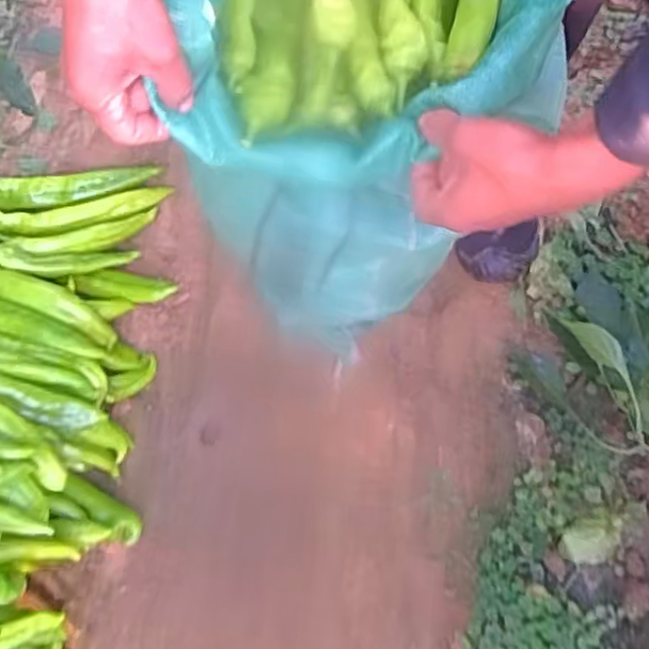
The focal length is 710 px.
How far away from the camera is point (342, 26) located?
50.9cm

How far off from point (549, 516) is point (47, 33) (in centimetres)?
88.4

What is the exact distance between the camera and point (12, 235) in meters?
0.836

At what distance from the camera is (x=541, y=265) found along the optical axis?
868mm

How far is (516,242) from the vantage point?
2.792ft

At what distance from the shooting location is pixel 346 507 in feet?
2.723

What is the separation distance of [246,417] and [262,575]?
0.160 m

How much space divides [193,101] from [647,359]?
0.581m

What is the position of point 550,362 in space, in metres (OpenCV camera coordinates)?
(0.258, 0.036, 0.843)

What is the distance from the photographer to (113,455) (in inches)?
31.58

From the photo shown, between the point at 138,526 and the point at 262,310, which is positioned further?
the point at 262,310

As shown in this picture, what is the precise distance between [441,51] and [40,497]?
526 millimetres

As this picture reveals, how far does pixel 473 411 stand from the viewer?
0.842 meters

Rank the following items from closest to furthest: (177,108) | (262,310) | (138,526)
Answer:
(177,108) < (138,526) < (262,310)

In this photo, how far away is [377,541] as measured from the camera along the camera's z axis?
81.9 cm

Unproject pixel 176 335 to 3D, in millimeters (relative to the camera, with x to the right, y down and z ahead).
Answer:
(-177, 7, 864)

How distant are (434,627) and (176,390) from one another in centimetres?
36.4

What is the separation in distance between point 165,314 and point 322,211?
0.335m

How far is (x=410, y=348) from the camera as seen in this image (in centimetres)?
87.0

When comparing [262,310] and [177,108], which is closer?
[177,108]

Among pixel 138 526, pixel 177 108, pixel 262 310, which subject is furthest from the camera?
pixel 262 310

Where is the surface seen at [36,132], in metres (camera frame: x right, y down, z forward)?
(-0.383, -0.257, 0.909)

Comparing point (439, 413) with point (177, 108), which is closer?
point (177, 108)
